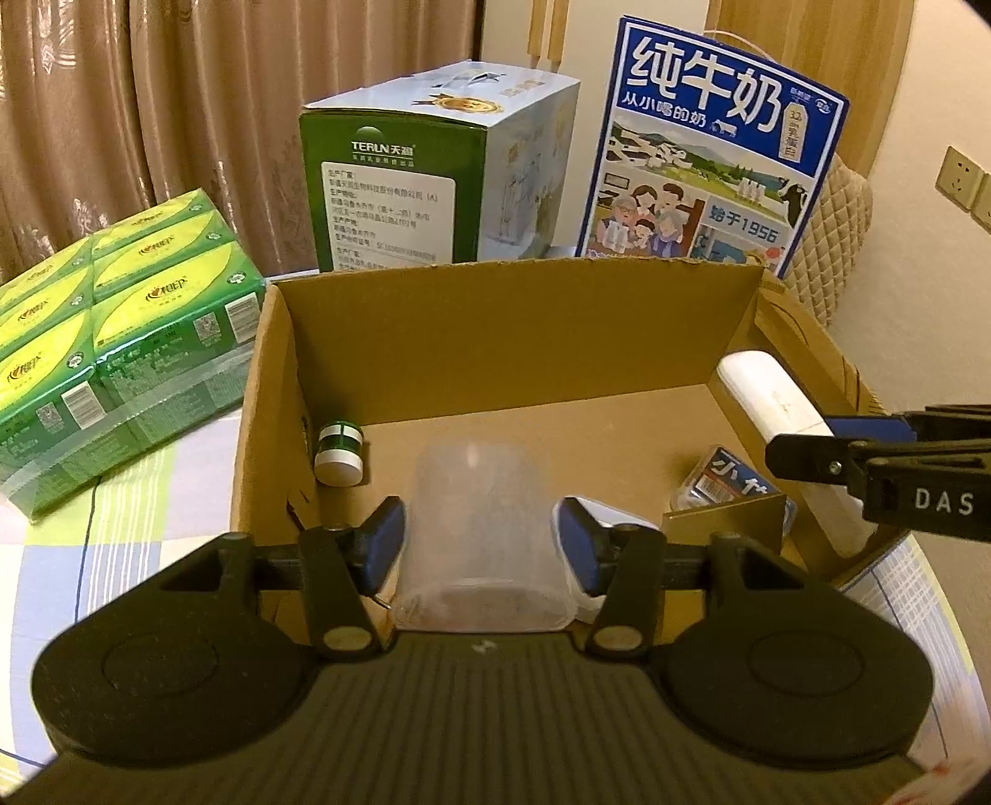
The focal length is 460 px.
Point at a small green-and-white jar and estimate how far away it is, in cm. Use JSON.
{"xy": [339, 444], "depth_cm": 27.4}
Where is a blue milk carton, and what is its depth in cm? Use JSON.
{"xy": [713, 149], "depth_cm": 34.7}
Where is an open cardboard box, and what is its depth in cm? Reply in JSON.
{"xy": [508, 316], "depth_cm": 26.9}
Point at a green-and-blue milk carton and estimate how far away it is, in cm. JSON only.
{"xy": [433, 167], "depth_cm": 23.1}
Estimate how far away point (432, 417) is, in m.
0.326
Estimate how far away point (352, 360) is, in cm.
26.8
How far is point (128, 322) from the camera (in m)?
0.237
